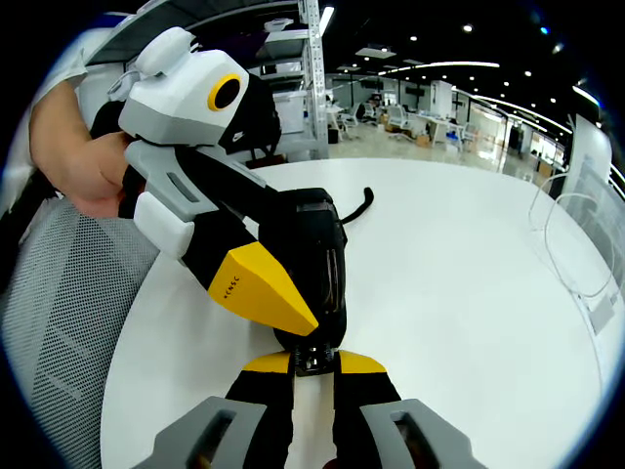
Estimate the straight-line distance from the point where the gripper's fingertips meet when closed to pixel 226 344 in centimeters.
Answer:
7.8

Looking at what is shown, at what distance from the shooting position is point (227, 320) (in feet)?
0.52

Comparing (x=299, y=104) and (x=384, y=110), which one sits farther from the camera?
(x=384, y=110)

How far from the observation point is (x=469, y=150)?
3.37 meters

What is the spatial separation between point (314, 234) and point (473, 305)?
0.526 feet

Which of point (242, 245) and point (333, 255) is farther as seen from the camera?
point (333, 255)

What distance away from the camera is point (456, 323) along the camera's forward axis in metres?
0.14

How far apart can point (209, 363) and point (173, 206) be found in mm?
124

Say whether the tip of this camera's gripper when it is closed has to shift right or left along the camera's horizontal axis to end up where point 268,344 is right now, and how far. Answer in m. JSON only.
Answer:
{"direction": "left", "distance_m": 0.040}

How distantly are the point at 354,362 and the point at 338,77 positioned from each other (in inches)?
240.51

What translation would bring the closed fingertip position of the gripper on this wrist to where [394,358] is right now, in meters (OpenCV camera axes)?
(0.052, 0.016, 0.000)

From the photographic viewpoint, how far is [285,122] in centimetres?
98.3

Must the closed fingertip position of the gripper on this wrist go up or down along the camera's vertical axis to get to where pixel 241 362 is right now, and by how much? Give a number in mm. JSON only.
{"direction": "down", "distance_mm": 22}

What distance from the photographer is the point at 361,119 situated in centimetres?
452.3

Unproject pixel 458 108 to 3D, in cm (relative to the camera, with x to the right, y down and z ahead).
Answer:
(363.0, -356.1, 340.2)

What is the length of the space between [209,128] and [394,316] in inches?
7.49

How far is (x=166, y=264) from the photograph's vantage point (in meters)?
0.22

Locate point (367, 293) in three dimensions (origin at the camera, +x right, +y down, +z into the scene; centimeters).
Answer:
(4.5, 3.9, 17.3)

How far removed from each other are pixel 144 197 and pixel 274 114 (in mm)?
1045

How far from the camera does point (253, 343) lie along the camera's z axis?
14.3 cm

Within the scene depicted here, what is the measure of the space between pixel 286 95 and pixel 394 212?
100.2 cm

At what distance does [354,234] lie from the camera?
237 mm

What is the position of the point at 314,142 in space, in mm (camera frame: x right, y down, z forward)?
(-4, -507, 892)

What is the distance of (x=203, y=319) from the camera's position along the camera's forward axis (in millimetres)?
159

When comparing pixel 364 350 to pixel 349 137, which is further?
pixel 349 137

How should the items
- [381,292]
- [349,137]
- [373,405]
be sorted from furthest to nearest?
[349,137]
[381,292]
[373,405]

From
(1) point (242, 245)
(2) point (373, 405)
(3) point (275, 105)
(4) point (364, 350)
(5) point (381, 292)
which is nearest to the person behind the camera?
(2) point (373, 405)
